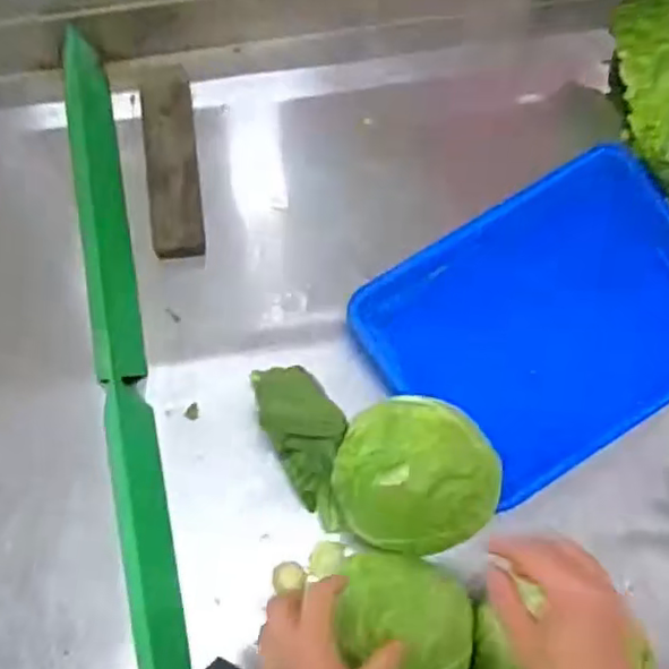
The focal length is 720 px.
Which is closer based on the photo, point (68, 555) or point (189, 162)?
point (68, 555)

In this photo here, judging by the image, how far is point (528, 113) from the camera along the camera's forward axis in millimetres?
830

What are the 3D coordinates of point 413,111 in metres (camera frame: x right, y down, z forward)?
(0.078, -0.217, 0.779)

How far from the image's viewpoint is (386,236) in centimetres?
75.9

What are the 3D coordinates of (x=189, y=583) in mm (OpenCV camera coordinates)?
(-132, 226, 613)

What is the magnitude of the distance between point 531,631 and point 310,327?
40.4cm

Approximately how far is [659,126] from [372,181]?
0.987ft

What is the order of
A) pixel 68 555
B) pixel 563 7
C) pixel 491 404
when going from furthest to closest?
1. pixel 563 7
2. pixel 491 404
3. pixel 68 555

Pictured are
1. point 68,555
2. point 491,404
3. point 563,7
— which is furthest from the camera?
point 563,7

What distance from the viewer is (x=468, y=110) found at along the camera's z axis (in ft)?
2.65

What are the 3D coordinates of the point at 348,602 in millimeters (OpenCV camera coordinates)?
(10, 205, 516)

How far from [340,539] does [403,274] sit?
0.26 metres

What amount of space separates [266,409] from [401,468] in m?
0.12

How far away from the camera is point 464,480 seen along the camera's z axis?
0.53m

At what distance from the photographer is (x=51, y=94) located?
81.7cm

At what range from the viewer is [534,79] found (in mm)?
846

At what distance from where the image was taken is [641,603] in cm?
63.6

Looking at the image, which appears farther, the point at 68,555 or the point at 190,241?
the point at 190,241

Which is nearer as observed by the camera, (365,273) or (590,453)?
(590,453)

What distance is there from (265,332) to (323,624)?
34.9 centimetres

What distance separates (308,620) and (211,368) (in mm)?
316

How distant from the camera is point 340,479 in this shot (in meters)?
0.57

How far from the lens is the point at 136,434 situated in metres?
0.64
